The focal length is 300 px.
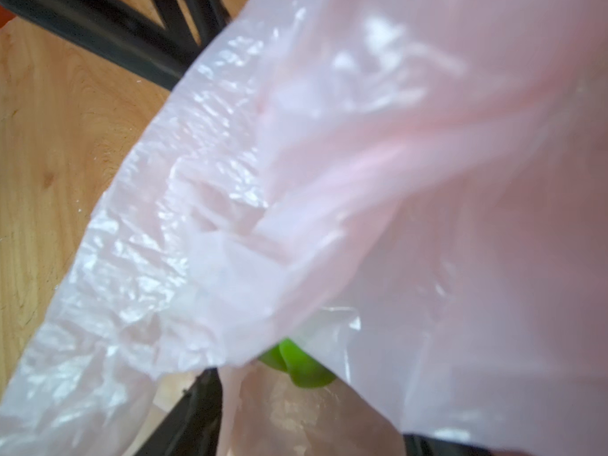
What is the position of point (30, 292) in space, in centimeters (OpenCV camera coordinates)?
(-19.8, 4.3, 22.5)

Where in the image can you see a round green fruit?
(300,367)

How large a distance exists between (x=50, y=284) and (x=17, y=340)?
3.7 cm

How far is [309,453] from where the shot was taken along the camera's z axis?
13.0cm

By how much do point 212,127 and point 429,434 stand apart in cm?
9.5

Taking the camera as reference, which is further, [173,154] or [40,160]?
[40,160]

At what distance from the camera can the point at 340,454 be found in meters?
0.13

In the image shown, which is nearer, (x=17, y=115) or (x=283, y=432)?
(x=283, y=432)

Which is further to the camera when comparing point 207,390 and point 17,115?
point 17,115

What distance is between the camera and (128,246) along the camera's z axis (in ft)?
0.30

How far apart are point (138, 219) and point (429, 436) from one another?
0.10 meters

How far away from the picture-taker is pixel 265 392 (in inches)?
5.67

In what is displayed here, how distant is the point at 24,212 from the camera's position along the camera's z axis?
26.3cm

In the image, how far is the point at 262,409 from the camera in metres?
0.14

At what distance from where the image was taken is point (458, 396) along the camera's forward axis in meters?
0.09

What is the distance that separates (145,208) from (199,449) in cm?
6.4

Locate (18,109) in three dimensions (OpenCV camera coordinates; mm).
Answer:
(-319, -125, 338)

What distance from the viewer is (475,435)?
7.9 centimetres
